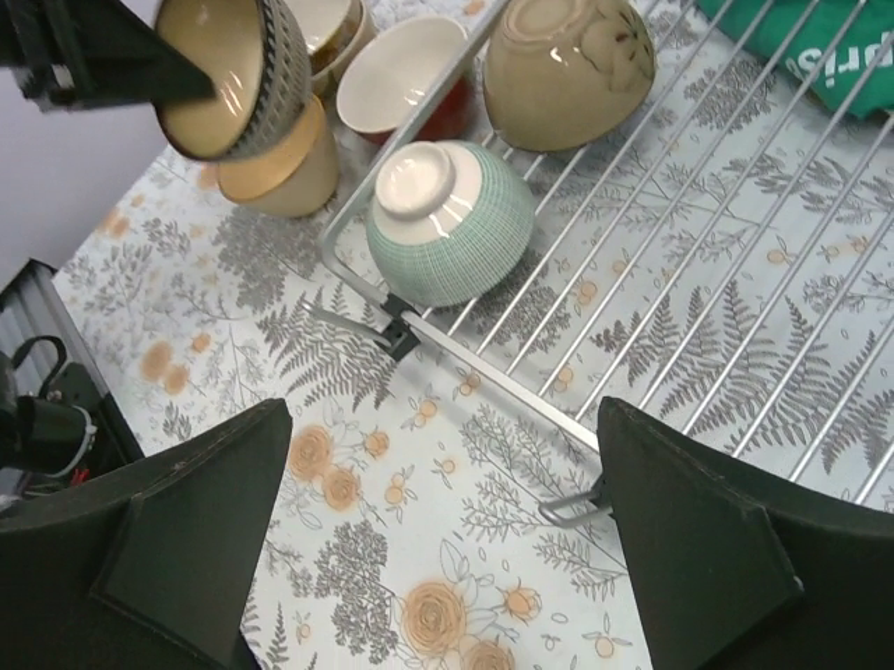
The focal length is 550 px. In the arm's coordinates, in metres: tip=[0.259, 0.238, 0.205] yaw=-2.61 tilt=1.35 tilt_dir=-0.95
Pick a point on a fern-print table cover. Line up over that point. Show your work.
Fern-print table cover: pixel (411, 557)
Where the gripper would land: (579, 510)
Gap right in the picture: about -0.108 m
Gap up in the picture: about -0.019 m
Picture right, in the arm's axes = (cos(yaw), sin(yaw)) = (cos(-2.61), sin(-2.61)) = (-0.862, -0.507)
Picture up, in the arm's axes = (-sin(yaw), cos(yaw)) = (0.507, -0.862)
Move = gap right * picture right + gap up * picture up = -0.108 * (-0.862, -0.507) + (-0.019) * (0.507, -0.862) = (0.083, 0.071) m
Goal = tip + move = (0.259, 0.238) + (0.083, 0.071) = (0.342, 0.309) m
Length of the move = sqrt(0.083^2 + 0.071^2) = 0.109 m
Lined up before the move (within 0.02 m)? 0.109 >= 0.02, so no
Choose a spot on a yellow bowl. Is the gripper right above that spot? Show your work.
Yellow bowl: pixel (289, 182)
Where the gripper would land: (579, 510)
Gap right in the picture: about -0.190 m
Gap up in the picture: about 0.257 m
Picture right, in the arm's axes = (cos(yaw), sin(yaw)) = (cos(-2.61), sin(-2.61)) = (-0.862, -0.507)
Picture up, in the arm's axes = (-sin(yaw), cos(yaw)) = (0.507, -0.862)
Move = gap right * picture right + gap up * picture up = -0.190 * (-0.862, -0.507) + 0.257 * (0.507, -0.862) = (0.294, -0.125) m
Goal = tip + move = (0.259, 0.238) + (0.294, -0.125) = (0.553, 0.113) m
Length of the move = sqrt(0.294^2 + (-0.125)^2) = 0.319 m
Lined up (within 0.02 m)? 0.319 >= 0.02, so no
